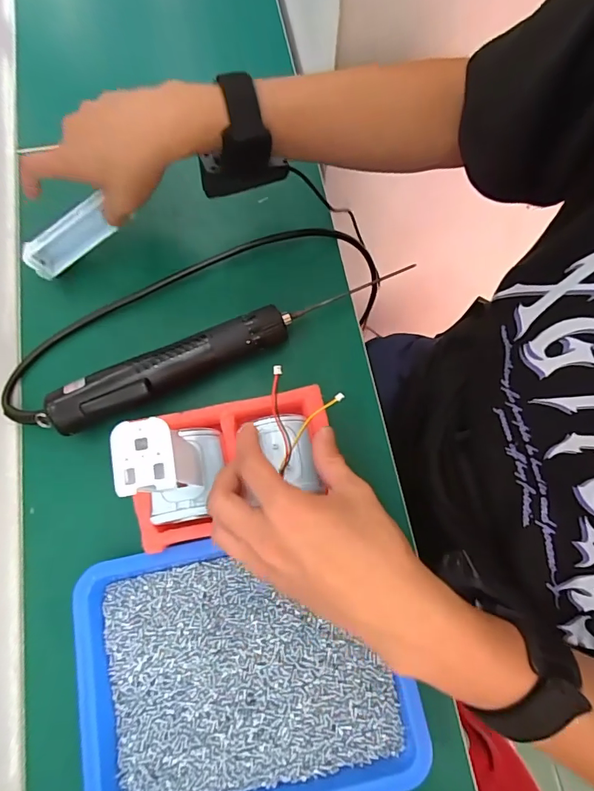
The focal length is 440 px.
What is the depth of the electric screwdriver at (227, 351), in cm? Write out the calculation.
Edge pixels: (46, 419), (370, 283)
Actual span parallel to the image plane ≈ 29.5 cm
Apparent span = sqrt((370 - 46)^2 + (419 - 283)^2) = 351 px
Depth = focal length * actual span / apparent span = 440 * 29.5 / 351 = 37.0 cm
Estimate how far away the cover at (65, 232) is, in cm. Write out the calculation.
Edge pixels: (22, 260), (102, 201)
Actual span parallel to the image plane ≈ 8.6 cm
Apparent span = sqrt((102 - 22)^2 + (260 - 201)^2) = 99 px
Depth = focal length * actual span / apparent span = 440 * 8.6 / 99 = 38.2 cm
